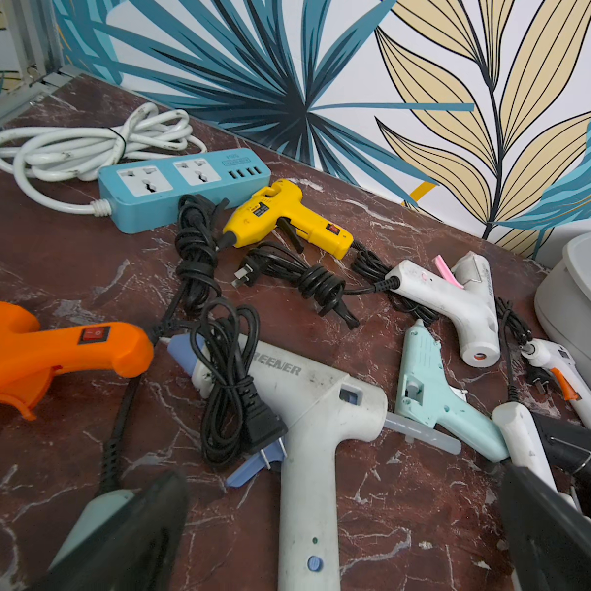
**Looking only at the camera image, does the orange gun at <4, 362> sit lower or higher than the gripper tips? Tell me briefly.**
The orange gun at <4, 362> is higher in the camera image.

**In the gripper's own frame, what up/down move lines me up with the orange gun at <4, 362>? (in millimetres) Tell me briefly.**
You'd move 25 mm down.

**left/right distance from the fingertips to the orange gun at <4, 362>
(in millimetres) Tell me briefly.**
Best guess: 186 mm left.

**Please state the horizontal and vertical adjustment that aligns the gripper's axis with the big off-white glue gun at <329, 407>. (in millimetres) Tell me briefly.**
Move the gripper 10 mm left and 85 mm down.

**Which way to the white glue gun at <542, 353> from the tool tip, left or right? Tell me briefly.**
Right, I think.

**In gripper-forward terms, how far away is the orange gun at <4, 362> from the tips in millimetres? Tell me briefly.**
I'd say 84 mm.

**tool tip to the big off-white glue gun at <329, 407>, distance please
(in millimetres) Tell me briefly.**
Around 141 mm to the big off-white glue gun at <329, 407>.

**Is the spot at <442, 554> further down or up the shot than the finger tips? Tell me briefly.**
The spot at <442, 554> is further down in the shot.

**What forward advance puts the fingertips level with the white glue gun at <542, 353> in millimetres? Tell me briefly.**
Something like 244 mm.

